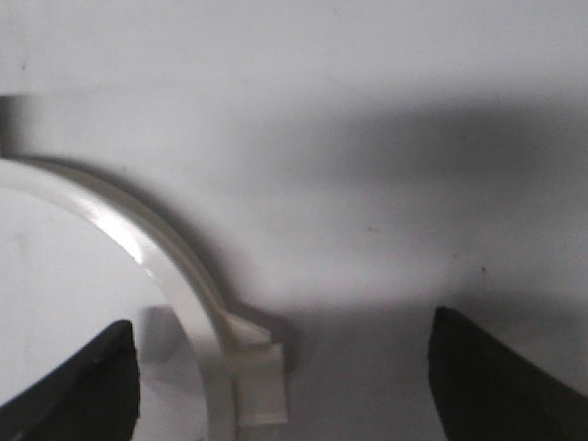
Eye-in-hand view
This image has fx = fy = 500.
[request] Please tell me the depth of the spot at <194, 23> as seen from the camera.
a) 13.1 centimetres
b) 8.9 centimetres
[reply] a
[request] Depth of the spot at <382, 204> from the viewer?
a) 13.5 centimetres
b) 7.3 centimetres
[reply] a
[request] what is distance between the spot at <272, 125> and the spot at <291, 225>
a) 2.7 centimetres
b) 1.4 centimetres
c) 10.9 centimetres
d) 5.4 centimetres
[reply] a
[request] Quick one: depth of the spot at <387, 170>?
a) 9.6 centimetres
b) 13.5 centimetres
[reply] b
[request] How much distance separates the camera from the spot at <291, 225>?
a) 24.4 centimetres
b) 13.5 centimetres
[reply] b
[request] Based on this photo, what's the distance between the spot at <382, 204> and the spot at <197, 257>?
a) 12.8 centimetres
b) 5.1 centimetres
c) 20.1 centimetres
d) 8.1 centimetres
[reply] b
